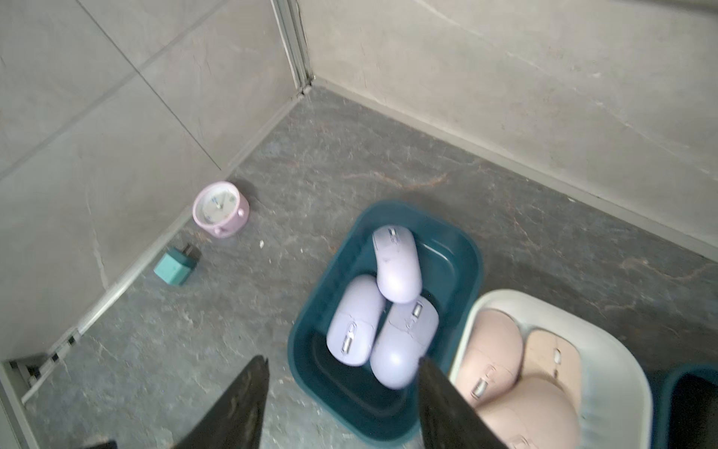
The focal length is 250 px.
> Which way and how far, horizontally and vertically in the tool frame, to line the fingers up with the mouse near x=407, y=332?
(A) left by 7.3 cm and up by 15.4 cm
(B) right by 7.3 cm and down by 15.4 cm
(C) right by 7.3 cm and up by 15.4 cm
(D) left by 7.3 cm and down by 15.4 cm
(B)
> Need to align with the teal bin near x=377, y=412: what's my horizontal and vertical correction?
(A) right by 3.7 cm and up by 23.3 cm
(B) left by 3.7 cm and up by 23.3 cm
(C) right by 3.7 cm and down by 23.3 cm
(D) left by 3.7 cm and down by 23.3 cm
(C)
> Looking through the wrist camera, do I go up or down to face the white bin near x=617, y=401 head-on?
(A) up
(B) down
(B)
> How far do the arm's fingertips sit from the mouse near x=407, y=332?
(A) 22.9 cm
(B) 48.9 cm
(A)
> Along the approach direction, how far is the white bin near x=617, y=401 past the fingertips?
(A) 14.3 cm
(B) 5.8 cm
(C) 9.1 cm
(C)
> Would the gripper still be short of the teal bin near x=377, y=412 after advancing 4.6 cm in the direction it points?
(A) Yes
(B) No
(A)
